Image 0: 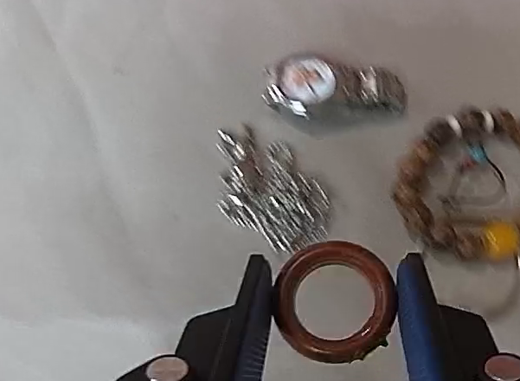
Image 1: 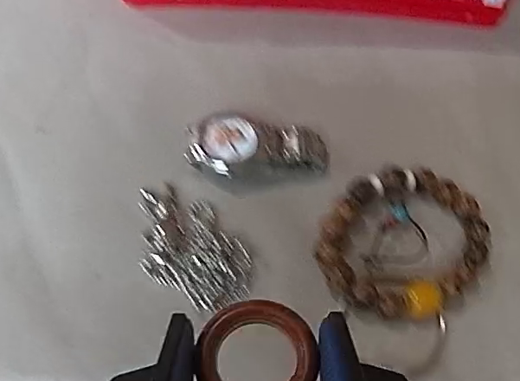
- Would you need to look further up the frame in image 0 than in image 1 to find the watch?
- Yes.
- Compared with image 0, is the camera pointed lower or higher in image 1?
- Higher.
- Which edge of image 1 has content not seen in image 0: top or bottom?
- Top.
